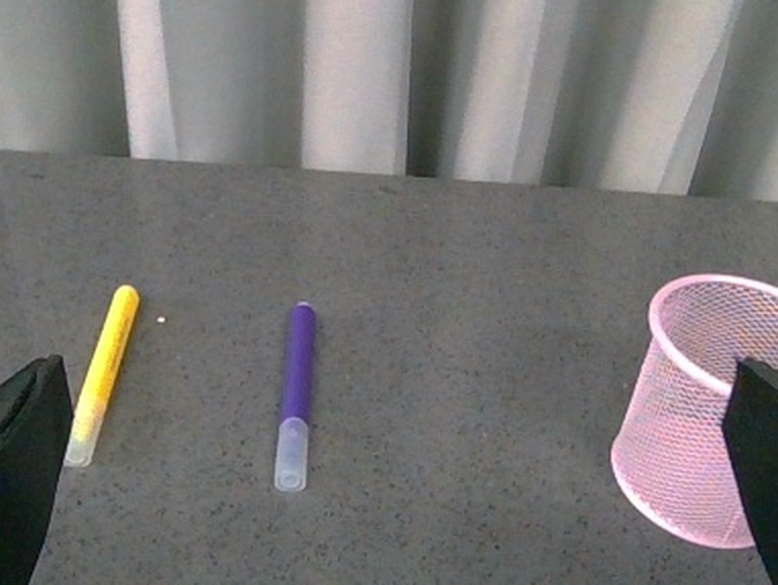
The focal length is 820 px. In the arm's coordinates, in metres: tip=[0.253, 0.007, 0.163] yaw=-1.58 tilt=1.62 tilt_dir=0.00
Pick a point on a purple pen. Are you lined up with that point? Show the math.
Purple pen: pixel (296, 410)
Going straight down, the gripper lands: below the picture
Error right in the picture ≈ -0.013 m
Error up in the picture ≈ 0.258 m
Picture right, in the arm's axes = (cos(yaw), sin(yaw)) = (cos(-1.58), sin(-1.58)) = (-0.009, -1.000)
Picture up, in the arm's axes = (-sin(yaw), cos(yaw)) = (1.000, -0.009)
Move = error right · picture right + error up · picture up = -0.013 · (-0.009, -1.000) + 0.258 · (1.000, -0.009) = (0.258, 0.011) m
Target = tip + move = (0.253, 0.007) + (0.258, 0.011) = (0.511, 0.018) m
Length of the move = √(0.258² + 0.011²) = 0.258 m
Lined up (within 0.02 m)? 0.258 ≥ 0.02, so no
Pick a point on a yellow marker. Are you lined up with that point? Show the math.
Yellow marker: pixel (92, 406)
Going straight down, the gripper lands: below the picture
Error right in the picture ≈ -0.120 m
Error up in the picture ≈ 0.254 m
Picture right, in the arm's axes = (cos(yaw), sin(yaw)) = (cos(-1.58), sin(-1.58)) = (-0.009, -1.000)
Picture up, in the arm's axes = (-sin(yaw), cos(yaw)) = (1.000, -0.009)
Move = error right · picture right + error up · picture up = -0.120 · (-0.009, -1.000) + 0.254 · (1.000, -0.009) = (0.255, 0.118) m
Target = tip + move = (0.253, 0.007) + (0.255, 0.118) = (0.508, 0.125) m
Length of the move = √(0.255² + 0.118²) = 0.281 m
Lined up (within 0.02 m)? 0.281 ≥ 0.02, so no
